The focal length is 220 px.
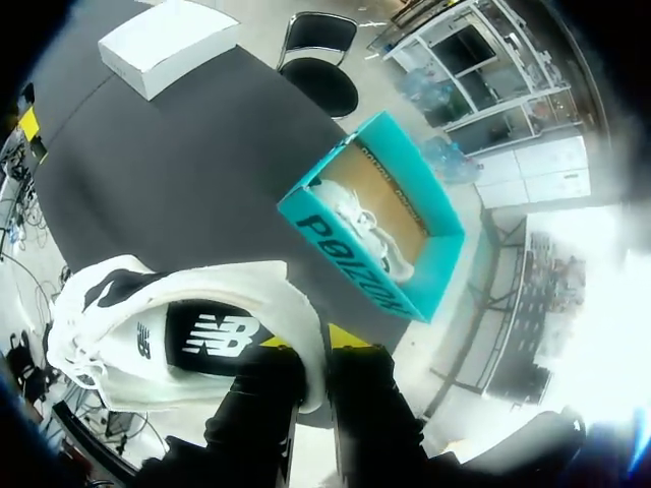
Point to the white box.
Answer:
(168,41)

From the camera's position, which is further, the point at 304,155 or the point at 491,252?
the point at 491,252

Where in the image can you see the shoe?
[172, 330]

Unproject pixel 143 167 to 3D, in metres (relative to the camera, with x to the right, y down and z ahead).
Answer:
(-0.364, -0.165, 0.315)

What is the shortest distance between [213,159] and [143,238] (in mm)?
216

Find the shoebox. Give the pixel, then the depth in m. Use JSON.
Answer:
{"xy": [352, 250], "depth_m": 0.360}

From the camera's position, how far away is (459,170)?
1.530 meters

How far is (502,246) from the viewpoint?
266.9cm

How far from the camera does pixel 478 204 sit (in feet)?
7.921

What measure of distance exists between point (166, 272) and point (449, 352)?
2765 millimetres

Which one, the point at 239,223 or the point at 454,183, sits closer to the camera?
the point at 239,223

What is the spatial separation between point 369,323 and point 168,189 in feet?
1.882

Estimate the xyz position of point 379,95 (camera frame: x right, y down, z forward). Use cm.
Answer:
(58.3, -144.1, 161.4)

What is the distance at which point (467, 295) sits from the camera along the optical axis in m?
2.156

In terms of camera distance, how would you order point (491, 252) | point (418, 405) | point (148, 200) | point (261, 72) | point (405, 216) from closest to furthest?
point (148, 200) → point (261, 72) → point (405, 216) → point (418, 405) → point (491, 252)

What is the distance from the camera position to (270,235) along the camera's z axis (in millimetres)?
434

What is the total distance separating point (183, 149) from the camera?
35.3 cm

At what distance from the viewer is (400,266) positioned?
0.434 metres

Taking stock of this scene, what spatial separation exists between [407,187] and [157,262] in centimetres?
61.7

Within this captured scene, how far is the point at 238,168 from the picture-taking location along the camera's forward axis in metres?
0.406
